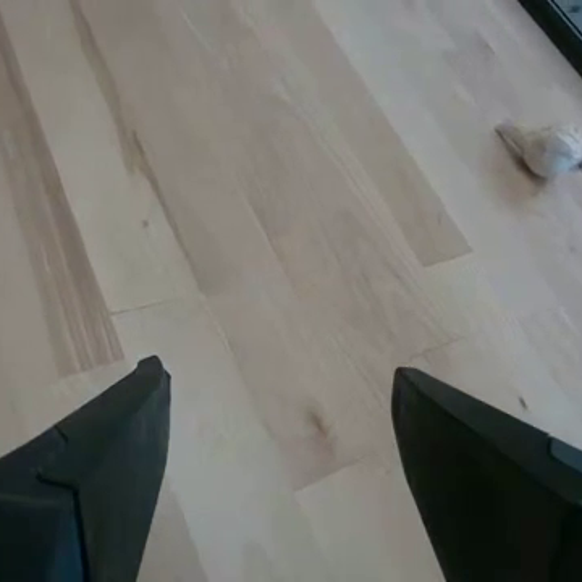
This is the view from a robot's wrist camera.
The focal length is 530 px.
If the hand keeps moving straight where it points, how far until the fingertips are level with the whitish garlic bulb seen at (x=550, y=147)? ~0.297 m
